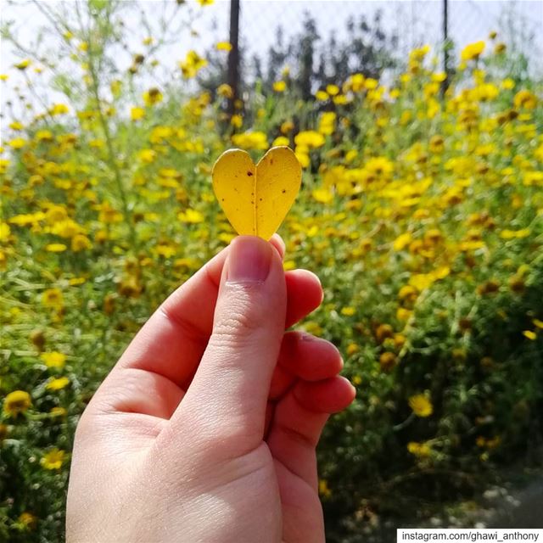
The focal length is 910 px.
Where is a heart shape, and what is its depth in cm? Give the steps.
Position in the image: (256, 189)
Opposite edges: (230, 223), (289, 148)
Size in pixels = √((289 − 230)² + (223 − 148)²) = 95 px
True size ≈ 3.1 cm
Depth = focal length × true size / size in pixels = 910 × 3.1 / 95 = 29.7 cm
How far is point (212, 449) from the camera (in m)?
0.28
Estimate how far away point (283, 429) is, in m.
0.39
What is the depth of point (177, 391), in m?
0.37
